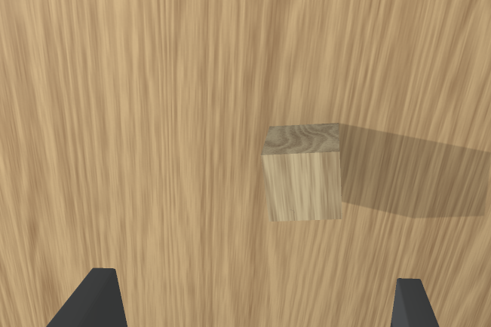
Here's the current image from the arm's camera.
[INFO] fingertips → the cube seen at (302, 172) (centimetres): 5.9
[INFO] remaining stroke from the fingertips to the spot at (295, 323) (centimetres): 8.4
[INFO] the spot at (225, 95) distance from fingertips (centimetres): 9.1
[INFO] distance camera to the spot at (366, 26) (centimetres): 16.5
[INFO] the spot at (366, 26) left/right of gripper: right
